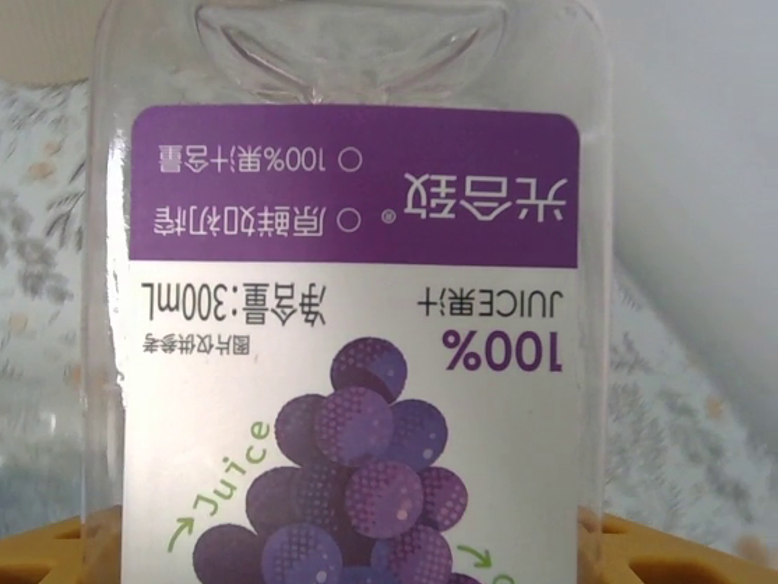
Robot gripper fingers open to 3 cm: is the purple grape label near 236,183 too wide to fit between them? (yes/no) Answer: No.
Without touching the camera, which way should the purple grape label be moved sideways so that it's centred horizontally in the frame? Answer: Right.
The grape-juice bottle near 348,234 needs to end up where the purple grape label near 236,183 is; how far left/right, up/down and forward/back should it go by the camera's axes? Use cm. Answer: 1.3 cm left, 0.6 cm up, 0.0 cm forward.
